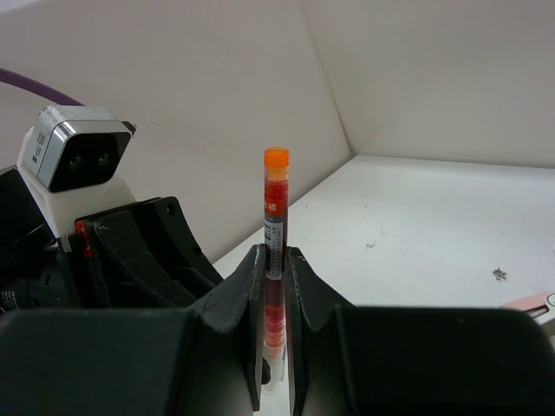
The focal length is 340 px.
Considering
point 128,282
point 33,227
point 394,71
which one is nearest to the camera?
point 128,282

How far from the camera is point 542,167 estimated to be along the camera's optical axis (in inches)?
23.00

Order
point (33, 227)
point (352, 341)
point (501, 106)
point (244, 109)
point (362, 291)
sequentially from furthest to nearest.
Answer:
point (244, 109), point (501, 106), point (362, 291), point (33, 227), point (352, 341)

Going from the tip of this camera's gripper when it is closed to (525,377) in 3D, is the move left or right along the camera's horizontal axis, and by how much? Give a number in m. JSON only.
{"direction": "right", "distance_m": 0.022}

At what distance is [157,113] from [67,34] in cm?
18.6

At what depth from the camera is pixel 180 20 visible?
0.647 metres

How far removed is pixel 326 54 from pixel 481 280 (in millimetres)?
613

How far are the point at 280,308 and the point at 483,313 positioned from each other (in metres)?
0.131

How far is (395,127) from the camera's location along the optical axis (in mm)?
786

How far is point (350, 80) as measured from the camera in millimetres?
804

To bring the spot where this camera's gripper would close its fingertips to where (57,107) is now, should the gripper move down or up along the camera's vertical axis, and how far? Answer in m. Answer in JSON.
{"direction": "up", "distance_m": 0.073}

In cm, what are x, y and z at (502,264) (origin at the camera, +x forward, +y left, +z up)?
(43.4, -29.3, -7.5)

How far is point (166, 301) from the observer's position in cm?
18.0

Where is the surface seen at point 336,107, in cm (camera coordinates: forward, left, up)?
(90.5, -16.6, 26.2)

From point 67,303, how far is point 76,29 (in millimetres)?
542

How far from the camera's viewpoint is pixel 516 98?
55.0cm

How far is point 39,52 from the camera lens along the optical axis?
0.539 meters

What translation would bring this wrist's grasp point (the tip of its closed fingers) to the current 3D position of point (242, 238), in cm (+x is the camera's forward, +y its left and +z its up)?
(68.2, 7.7, -5.7)

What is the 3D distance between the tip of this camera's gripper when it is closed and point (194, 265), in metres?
0.078

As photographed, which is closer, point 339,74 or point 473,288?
point 473,288

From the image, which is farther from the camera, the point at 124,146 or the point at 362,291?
the point at 362,291

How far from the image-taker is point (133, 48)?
24.17 inches

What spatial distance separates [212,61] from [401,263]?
53.2cm

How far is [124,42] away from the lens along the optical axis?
1.979ft

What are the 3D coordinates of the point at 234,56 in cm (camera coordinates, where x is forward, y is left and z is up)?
(72.2, 8.4, 31.8)

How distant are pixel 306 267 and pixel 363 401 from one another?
0.085 m
